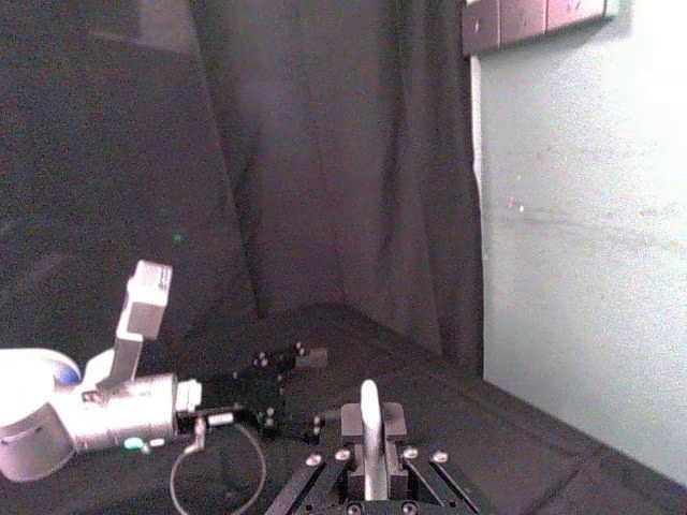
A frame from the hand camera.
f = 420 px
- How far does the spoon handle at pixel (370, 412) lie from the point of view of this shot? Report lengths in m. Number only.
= 0.148
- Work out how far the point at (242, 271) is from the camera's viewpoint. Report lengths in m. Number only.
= 0.855
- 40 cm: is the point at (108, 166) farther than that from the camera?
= yes
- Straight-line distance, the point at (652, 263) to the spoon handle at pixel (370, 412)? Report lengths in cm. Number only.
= 68.7
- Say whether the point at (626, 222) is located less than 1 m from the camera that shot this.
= yes
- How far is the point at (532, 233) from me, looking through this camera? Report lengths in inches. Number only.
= 32.0
